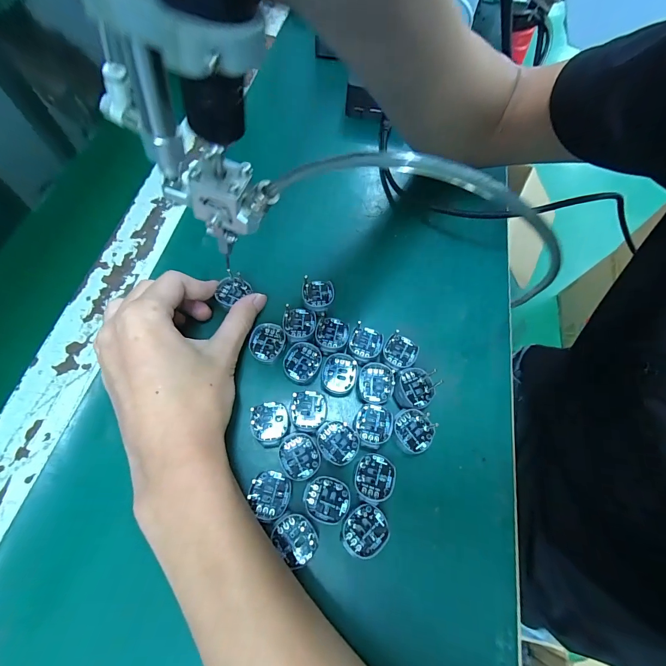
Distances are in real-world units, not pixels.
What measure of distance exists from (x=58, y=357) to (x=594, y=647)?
21.29 inches

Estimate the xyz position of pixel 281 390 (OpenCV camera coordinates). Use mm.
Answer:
(-35, 40, 228)

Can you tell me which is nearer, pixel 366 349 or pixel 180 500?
pixel 180 500

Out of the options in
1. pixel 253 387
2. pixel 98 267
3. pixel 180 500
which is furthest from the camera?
pixel 98 267

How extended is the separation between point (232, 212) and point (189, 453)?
0.406 feet

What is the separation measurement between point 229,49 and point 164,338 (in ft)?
0.454

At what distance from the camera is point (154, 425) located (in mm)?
175

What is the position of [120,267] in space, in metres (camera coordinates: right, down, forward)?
(-0.174, -0.054, 0.272)

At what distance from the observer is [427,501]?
0.210 meters

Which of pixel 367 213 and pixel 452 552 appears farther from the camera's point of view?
pixel 367 213

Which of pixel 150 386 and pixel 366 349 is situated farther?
pixel 366 349

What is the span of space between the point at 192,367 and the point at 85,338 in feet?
0.381

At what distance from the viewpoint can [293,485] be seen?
0.668 feet

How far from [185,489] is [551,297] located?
1.365 m

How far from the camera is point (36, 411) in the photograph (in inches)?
8.69

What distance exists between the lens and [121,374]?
180mm

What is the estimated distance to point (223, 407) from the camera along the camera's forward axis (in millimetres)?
195

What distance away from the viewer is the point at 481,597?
0.193 metres

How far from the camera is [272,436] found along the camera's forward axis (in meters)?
0.214

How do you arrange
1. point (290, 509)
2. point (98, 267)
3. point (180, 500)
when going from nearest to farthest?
point (180, 500) < point (290, 509) < point (98, 267)

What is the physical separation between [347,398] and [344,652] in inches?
5.06

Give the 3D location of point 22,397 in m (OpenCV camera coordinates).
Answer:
(-0.211, 0.043, 0.225)

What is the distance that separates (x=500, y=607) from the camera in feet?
0.630
